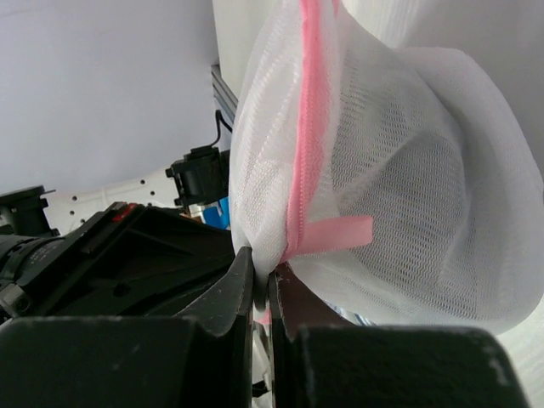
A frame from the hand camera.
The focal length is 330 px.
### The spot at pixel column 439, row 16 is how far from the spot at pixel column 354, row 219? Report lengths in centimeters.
13.3 cm

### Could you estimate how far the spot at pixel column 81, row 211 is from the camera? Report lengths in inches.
19.2 in

